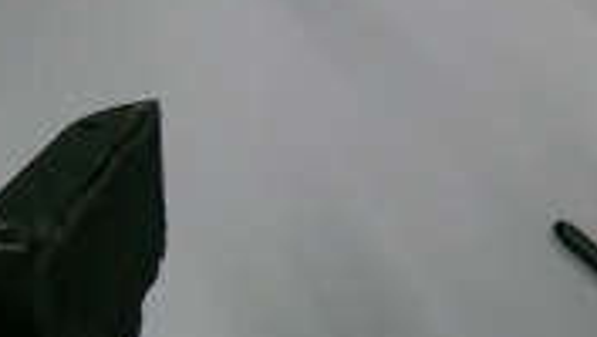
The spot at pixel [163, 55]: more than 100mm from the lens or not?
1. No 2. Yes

2.

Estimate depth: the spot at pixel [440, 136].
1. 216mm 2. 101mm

1.

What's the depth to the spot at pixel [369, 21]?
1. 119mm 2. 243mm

2.

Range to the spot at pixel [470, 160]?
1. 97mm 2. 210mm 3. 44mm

2.

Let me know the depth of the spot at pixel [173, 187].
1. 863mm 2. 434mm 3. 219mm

3.

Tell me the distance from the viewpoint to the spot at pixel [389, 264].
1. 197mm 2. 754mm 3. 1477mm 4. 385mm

1.

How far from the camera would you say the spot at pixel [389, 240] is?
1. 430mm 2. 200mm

2.

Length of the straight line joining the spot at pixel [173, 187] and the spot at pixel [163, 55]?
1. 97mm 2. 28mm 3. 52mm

3.

